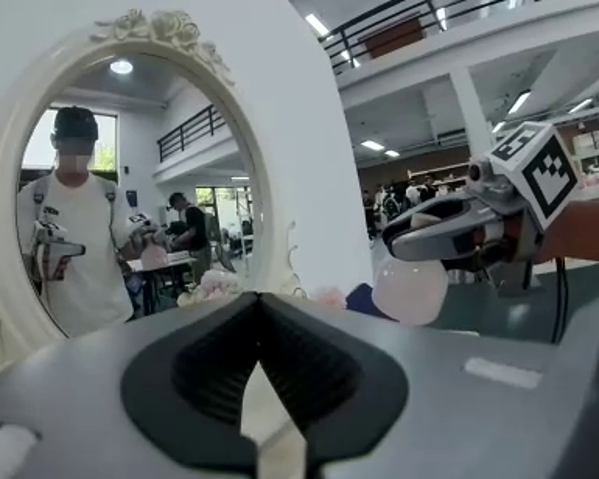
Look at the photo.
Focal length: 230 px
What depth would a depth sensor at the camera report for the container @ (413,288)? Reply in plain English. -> From the lens, the container @ (413,288) is about 231 millimeters away.
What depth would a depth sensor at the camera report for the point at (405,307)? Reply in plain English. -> From the lens, the point at (405,307) is about 235 millimeters away.
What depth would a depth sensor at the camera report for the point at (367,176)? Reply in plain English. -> From the lens, the point at (367,176) is about 5693 millimeters away.
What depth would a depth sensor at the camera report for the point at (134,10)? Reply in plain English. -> From the lens, the point at (134,10) is about 202 millimeters away.
